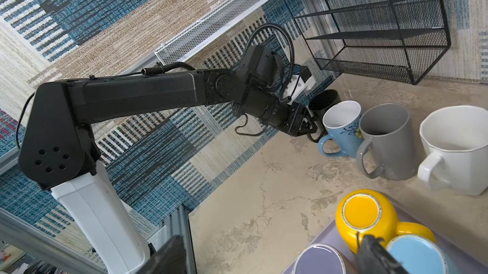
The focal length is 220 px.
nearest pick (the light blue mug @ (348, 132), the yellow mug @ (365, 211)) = the yellow mug
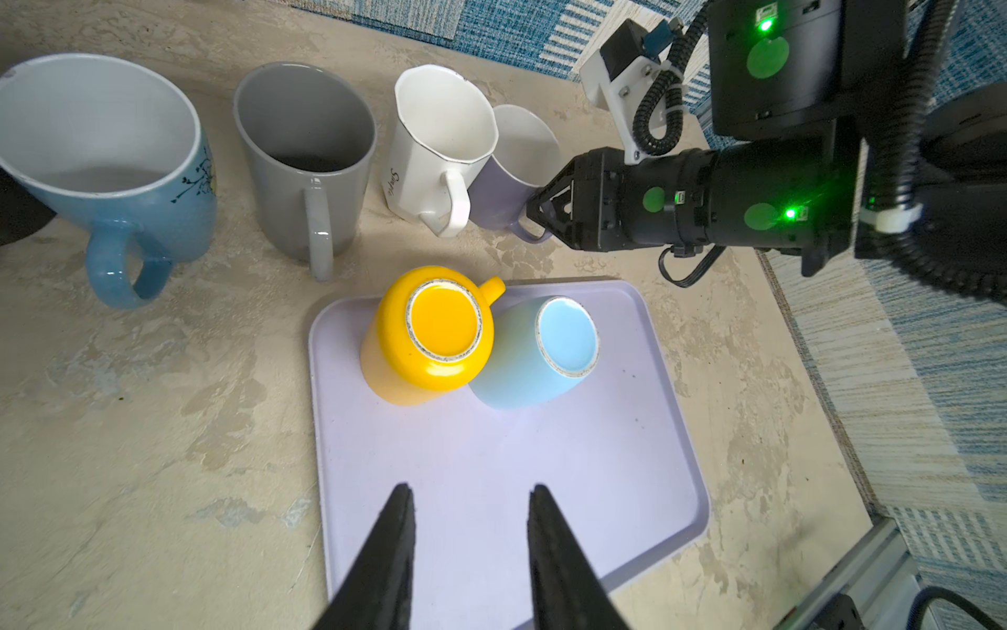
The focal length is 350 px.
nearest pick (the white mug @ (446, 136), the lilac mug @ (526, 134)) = the white mug
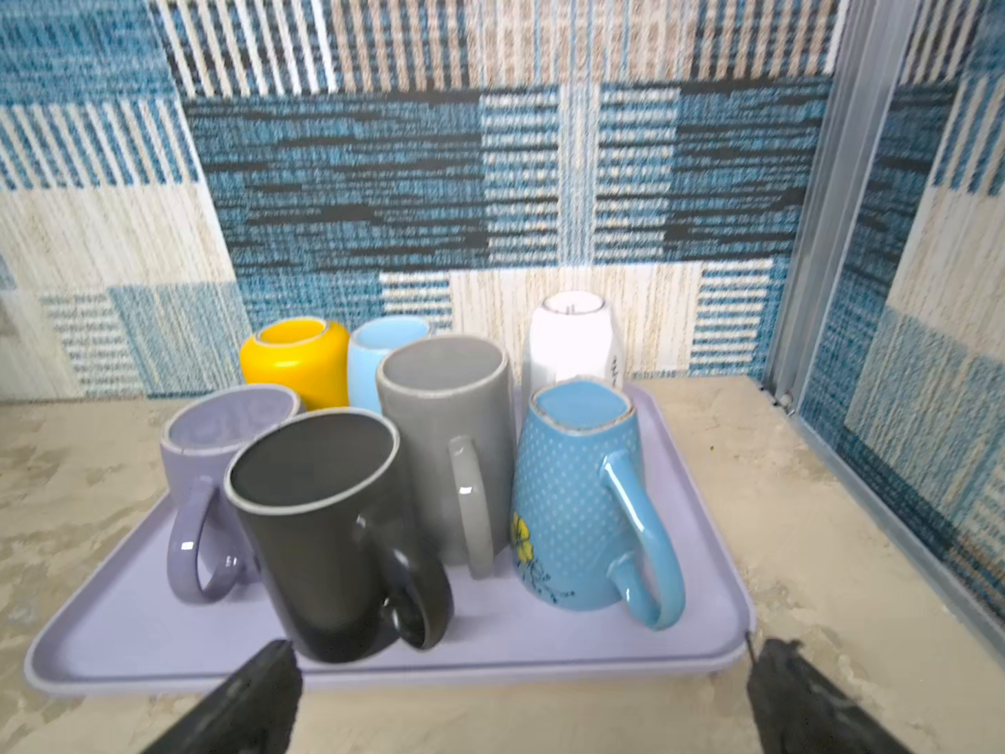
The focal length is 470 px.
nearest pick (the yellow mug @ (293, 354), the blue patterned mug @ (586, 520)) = the blue patterned mug
